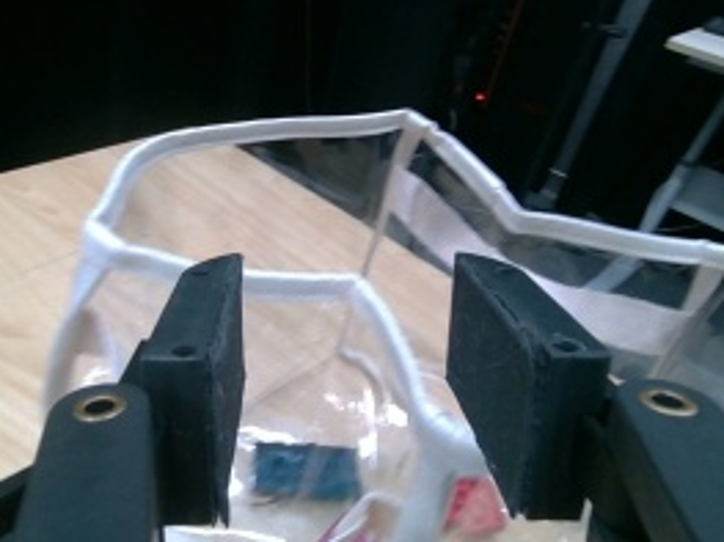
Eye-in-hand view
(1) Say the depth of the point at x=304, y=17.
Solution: Estimated at 154.2 cm.
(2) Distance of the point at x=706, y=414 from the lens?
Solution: About 6.8 cm from the camera.
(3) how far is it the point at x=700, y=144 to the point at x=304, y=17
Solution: I'd say 112.3 cm.
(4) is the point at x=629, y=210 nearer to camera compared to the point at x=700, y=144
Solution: no
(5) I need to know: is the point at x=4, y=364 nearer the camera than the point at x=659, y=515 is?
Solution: no
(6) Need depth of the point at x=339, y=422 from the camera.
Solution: Approximately 41.2 cm.
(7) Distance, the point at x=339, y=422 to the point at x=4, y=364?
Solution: 23.0 cm
